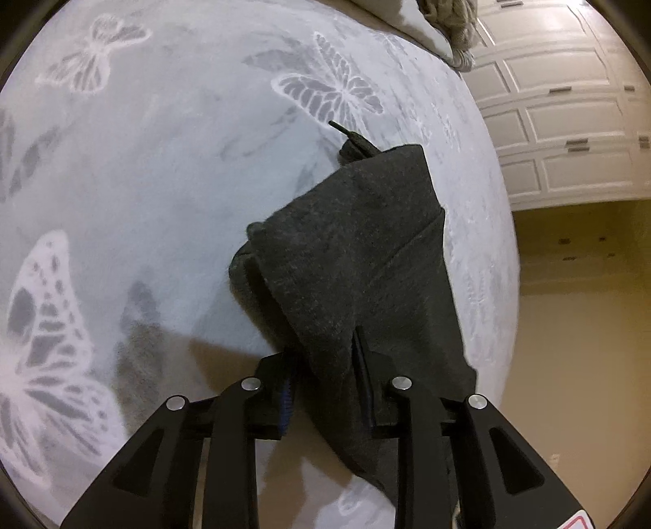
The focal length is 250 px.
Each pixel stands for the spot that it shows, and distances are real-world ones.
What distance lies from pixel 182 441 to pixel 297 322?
6.5cm

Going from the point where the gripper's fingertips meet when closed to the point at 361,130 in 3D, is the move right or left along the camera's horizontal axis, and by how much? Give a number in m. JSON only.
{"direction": "right", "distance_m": 0.031}

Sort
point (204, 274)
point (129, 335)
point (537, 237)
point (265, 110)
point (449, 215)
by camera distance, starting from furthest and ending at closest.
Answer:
point (537, 237)
point (449, 215)
point (265, 110)
point (204, 274)
point (129, 335)

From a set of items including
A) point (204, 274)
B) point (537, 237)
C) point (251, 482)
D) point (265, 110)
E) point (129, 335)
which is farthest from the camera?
point (537, 237)

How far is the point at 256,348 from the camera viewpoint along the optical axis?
0.123 m

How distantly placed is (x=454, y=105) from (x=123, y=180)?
2.536 ft

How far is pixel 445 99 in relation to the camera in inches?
18.45

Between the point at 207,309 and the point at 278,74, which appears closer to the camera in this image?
the point at 207,309

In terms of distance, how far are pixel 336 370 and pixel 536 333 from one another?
9.109ft

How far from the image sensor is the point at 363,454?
149 millimetres

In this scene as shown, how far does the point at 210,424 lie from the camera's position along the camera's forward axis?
0.063 meters

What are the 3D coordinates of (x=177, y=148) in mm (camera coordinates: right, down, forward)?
(-72, -61, 96)

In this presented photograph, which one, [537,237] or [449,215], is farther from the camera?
[537,237]

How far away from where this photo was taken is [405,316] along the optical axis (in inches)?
7.22

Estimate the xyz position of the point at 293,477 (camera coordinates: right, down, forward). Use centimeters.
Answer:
(-2.2, 13.7, 12.8)

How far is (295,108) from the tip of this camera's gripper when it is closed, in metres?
0.152

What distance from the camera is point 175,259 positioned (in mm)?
97

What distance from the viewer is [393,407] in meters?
0.071

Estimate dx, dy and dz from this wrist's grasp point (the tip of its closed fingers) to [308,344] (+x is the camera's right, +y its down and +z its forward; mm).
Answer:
(-7, -4, -24)

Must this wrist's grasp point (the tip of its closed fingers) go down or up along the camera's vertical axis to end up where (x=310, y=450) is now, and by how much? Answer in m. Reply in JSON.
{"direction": "down", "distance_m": 0.083}

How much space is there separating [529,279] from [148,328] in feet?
11.688

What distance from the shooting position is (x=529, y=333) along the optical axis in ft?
6.225

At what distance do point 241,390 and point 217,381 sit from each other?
0.045m

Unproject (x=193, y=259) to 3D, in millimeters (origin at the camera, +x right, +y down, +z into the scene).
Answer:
(-60, -7, 104)

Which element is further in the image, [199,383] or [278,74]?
[278,74]

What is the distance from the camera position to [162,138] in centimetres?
9.0
